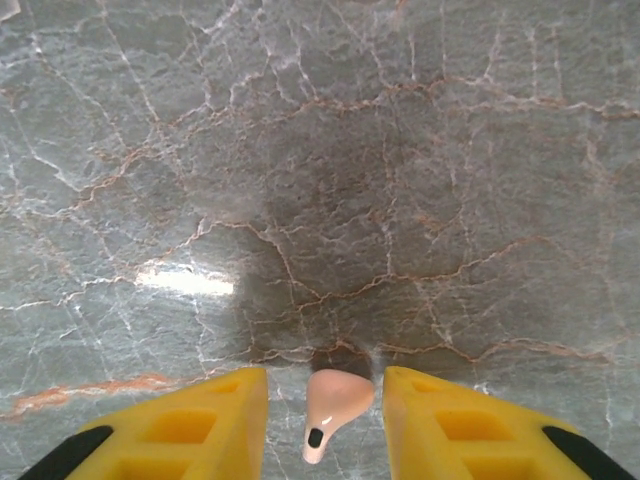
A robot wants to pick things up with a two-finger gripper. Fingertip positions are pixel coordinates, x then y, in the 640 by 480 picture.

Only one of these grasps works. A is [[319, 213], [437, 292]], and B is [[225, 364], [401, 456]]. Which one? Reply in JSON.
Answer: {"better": "B", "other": "misses"}

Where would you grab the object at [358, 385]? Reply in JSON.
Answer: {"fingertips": [[265, 364], [381, 434]]}

